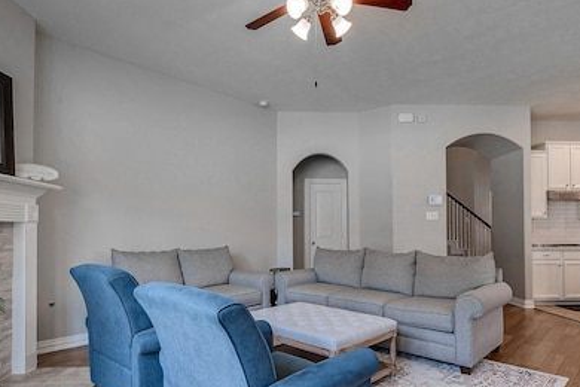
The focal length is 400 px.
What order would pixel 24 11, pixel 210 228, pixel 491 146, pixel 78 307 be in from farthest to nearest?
1. pixel 491 146
2. pixel 210 228
3. pixel 78 307
4. pixel 24 11

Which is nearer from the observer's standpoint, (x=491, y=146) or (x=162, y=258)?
(x=162, y=258)

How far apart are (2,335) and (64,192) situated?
1.39 meters

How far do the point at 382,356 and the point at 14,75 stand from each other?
397 centimetres

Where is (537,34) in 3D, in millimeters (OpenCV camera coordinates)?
(2260, -1445, 3591)

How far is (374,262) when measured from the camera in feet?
14.6

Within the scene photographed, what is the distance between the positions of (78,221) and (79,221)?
15 mm

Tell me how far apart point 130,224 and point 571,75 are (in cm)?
531

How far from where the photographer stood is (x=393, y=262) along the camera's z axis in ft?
14.2

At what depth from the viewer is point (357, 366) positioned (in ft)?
5.80

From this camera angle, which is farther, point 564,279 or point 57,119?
point 564,279

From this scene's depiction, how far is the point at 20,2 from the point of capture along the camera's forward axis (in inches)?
126

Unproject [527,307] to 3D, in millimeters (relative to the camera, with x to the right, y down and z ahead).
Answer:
(3419, 1638, 5680)

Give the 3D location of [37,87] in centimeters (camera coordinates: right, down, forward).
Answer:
(-238, -100, 375)

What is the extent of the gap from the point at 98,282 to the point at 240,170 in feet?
11.4

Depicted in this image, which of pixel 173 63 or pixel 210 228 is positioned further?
pixel 210 228

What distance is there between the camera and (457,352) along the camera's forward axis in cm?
322

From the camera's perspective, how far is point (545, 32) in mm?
3534

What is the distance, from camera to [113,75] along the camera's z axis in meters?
4.31

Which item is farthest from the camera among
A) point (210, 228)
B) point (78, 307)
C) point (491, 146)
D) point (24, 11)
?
point (491, 146)

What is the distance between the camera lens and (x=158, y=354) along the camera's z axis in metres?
2.30

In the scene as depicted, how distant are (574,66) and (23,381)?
597 centimetres

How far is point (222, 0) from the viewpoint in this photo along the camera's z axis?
306cm
